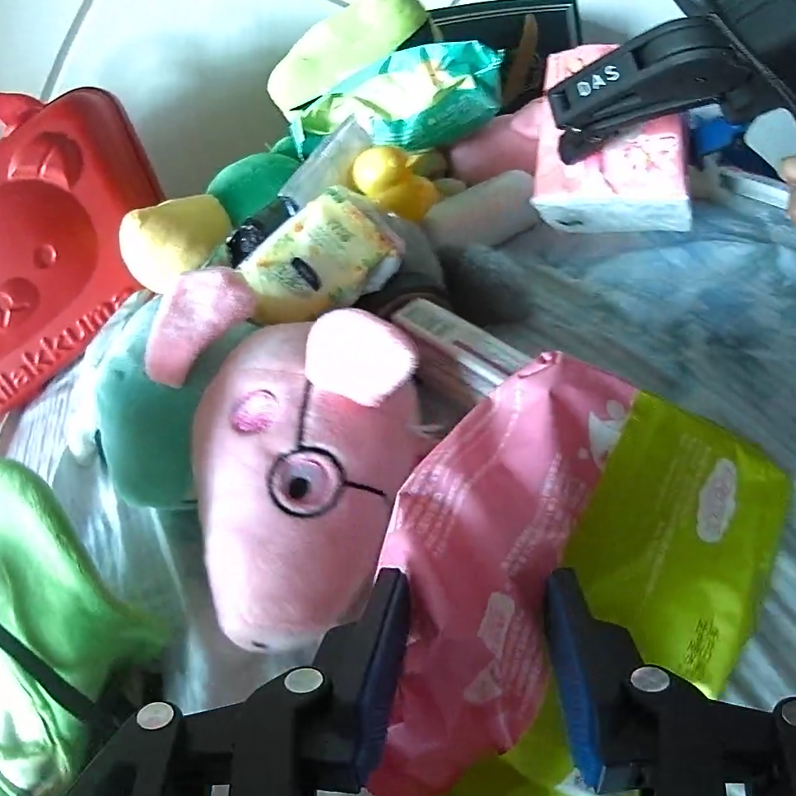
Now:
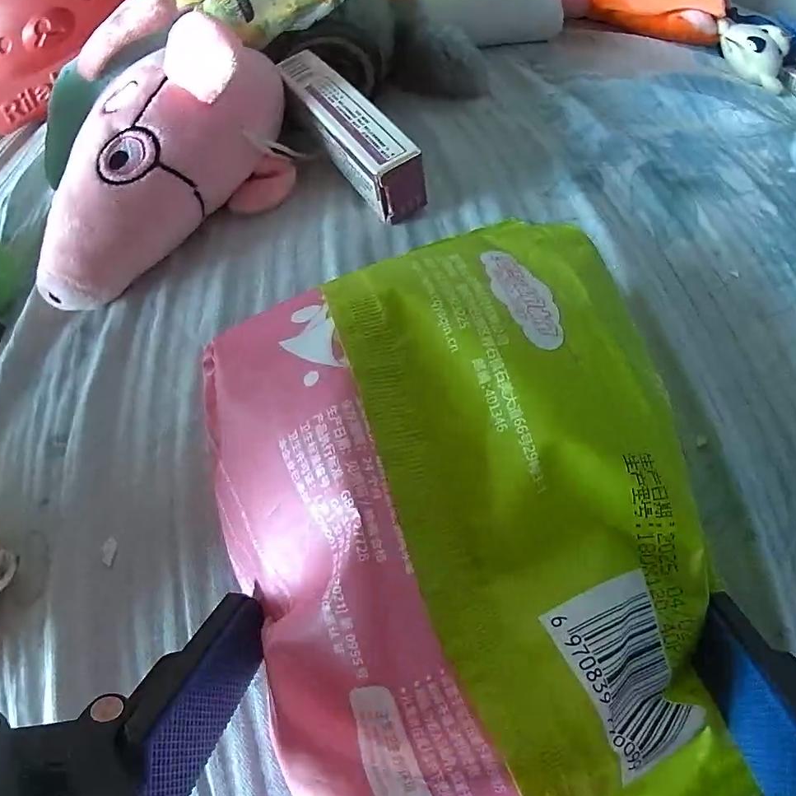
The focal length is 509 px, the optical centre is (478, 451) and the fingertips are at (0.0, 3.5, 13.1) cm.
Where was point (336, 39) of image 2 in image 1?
[415, 296]
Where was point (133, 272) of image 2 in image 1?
[351, 596]
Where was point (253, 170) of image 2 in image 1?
[413, 458]
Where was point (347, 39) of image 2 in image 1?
[417, 291]
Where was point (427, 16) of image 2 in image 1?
[455, 242]
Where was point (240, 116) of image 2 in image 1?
[401, 410]
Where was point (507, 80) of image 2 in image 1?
[543, 285]
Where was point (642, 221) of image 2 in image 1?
[739, 393]
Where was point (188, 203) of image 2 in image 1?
[382, 514]
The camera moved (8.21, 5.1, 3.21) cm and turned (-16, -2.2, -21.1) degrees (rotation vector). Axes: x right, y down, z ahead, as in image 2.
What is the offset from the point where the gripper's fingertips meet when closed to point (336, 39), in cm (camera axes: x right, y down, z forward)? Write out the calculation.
Same point in image 1: (415, 296)
Lens distortion: too large to triangulate
Depth by eye ≈ 16.5 cm
Right of the camera ≈ -6.4 cm
Down from the camera ≈ -18.5 cm
Offset = (right, down, depth) − fingertips = (-6.4, -18.5, 16.5) − (0.0, 3.5, 13.1) = (-6.4, -22.0, 3.4) cm
Would the fingertips close on that exact spot? no
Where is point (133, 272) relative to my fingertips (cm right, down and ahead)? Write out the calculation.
Same point in image 1: (351, 596)
Lens distortion: too large to triangulate
Depth by eye ≈ 14.8 cm
Right of the camera ≈ -12.8 cm
Down from the camera ≈ -6.7 cm
Offset = (right, down, depth) − fingertips = (-12.8, -6.7, 14.8) − (0.0, 3.5, 13.1) = (-12.8, -10.2, 1.7) cm
Would the fingertips close on that exact spot? no
